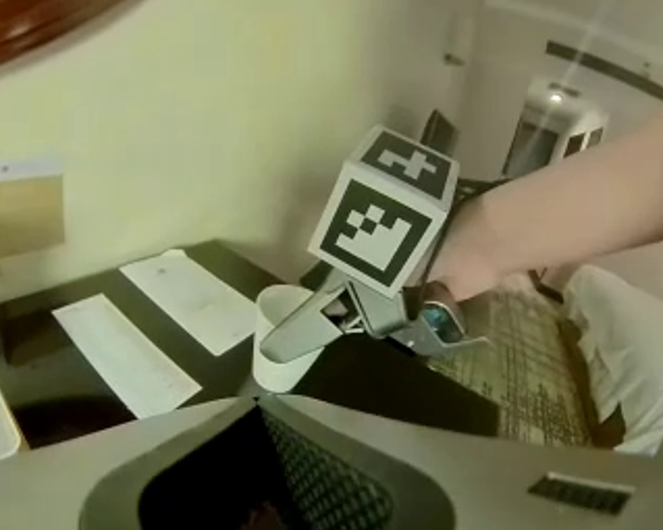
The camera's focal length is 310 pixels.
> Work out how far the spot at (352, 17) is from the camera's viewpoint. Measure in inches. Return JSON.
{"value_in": 26.9}
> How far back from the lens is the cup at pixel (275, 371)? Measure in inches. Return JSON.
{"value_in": 11.8}
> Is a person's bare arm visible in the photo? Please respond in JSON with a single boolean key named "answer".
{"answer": true}
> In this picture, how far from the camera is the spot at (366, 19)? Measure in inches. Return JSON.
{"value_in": 29.6}
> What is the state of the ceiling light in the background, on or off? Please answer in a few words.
It is on.
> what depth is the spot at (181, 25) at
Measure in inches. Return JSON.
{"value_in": 12.6}
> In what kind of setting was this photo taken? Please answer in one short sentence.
The photo was taken indoors, in what appears to be a bedroom.
